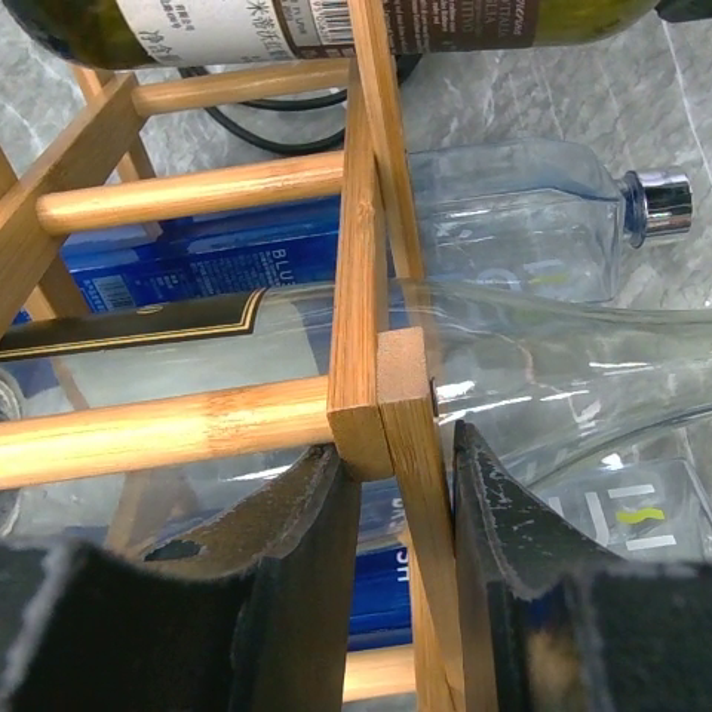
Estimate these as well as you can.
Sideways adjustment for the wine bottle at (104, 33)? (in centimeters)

9.5 cm to the left.

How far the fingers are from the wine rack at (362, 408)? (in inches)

About 1.8 in.

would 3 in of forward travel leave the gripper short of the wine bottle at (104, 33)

Yes.

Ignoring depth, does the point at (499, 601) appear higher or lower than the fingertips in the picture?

Lower.

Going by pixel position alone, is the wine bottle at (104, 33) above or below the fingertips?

Above.

